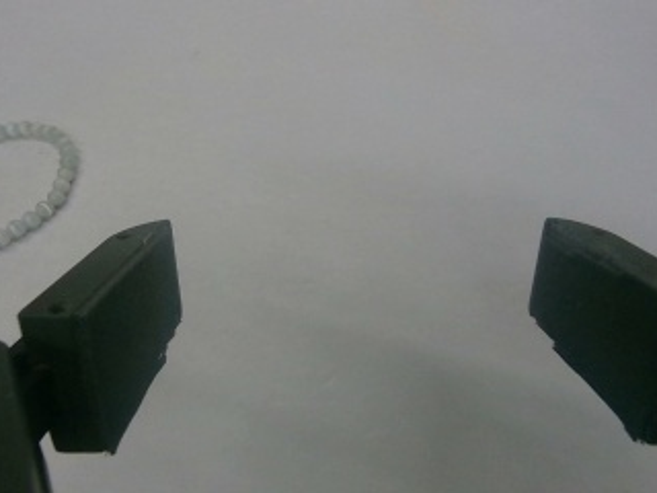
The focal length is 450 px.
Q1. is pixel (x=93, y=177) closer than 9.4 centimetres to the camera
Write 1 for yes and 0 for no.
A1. 0

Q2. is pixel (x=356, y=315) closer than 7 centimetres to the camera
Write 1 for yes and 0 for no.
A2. 0

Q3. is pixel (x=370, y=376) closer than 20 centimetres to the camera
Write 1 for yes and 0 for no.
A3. 1

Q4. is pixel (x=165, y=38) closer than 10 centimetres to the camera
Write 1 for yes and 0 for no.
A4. 0

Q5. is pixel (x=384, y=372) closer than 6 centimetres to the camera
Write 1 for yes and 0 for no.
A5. 0

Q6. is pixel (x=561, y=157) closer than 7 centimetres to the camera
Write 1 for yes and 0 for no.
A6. 0

